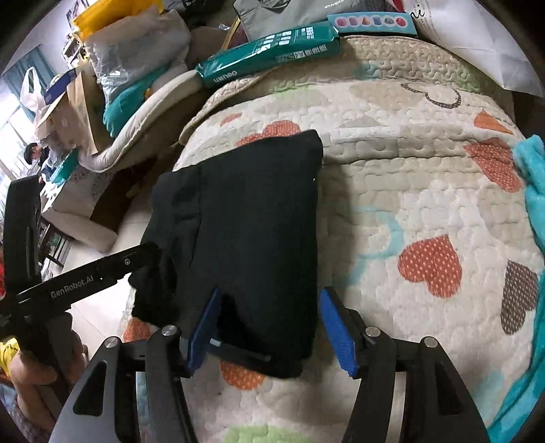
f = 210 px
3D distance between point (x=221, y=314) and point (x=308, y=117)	0.280 m
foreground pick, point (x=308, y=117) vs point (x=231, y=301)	point (x=231, y=301)
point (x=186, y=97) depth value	0.399 m
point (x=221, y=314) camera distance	0.124 m
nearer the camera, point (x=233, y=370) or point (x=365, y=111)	point (x=233, y=370)
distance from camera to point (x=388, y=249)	0.158 m
